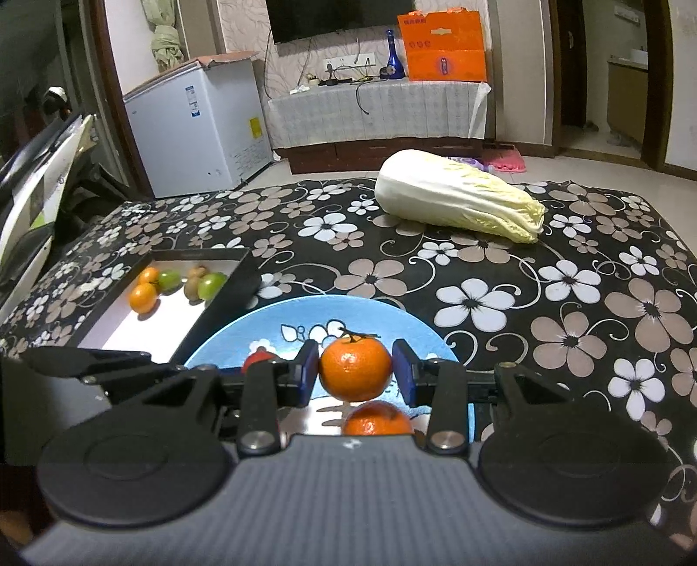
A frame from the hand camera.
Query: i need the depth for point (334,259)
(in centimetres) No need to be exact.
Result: roughly 36 centimetres
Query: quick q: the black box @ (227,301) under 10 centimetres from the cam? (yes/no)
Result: no
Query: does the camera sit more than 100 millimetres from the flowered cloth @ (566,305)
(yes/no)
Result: yes
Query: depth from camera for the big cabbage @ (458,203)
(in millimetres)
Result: roughly 340 millimetres
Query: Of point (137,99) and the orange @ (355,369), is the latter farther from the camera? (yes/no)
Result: no
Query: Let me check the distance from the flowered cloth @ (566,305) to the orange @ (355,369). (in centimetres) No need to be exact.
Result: roughly 23 centimetres
